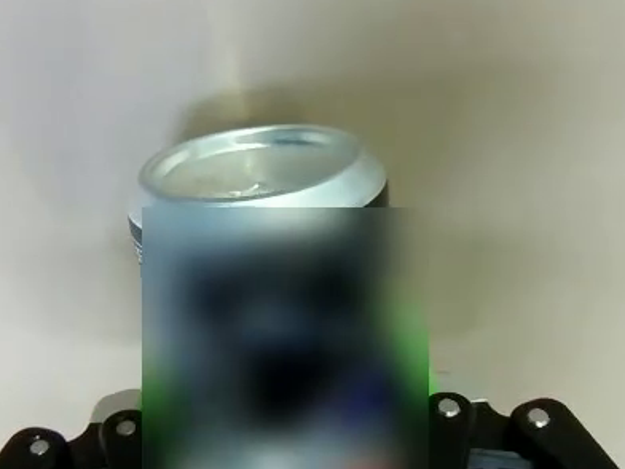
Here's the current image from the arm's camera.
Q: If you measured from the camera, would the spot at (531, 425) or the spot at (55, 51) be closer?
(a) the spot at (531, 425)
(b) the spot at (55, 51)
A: a
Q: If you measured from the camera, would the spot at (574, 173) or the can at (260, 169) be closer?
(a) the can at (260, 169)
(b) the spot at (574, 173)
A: a
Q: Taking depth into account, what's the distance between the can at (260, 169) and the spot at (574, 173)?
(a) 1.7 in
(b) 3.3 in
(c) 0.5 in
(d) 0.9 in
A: b
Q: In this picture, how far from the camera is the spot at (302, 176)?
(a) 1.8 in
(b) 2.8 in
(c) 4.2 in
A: c
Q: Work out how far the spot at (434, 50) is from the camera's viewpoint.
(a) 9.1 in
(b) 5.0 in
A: b
